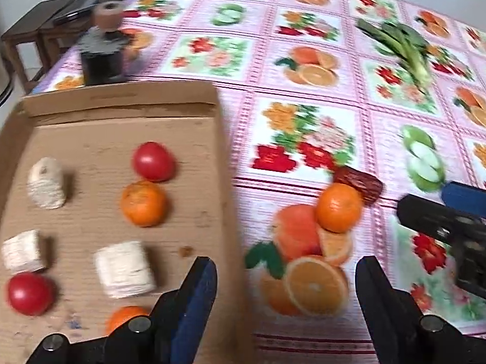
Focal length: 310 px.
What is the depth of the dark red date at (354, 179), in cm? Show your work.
Real span ≈ 4.3 cm
Edge pixels: (337, 166), (380, 198)
Span in pixels = sqrt((380 - 337)^2 + (198 - 166)^2) = 54 px
Depth = focal length * real span / span in pixels = 310 * 4.3 / 54 = 24.7 cm
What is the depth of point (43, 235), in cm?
18.4
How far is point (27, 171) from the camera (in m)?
0.21
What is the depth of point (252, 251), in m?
0.22
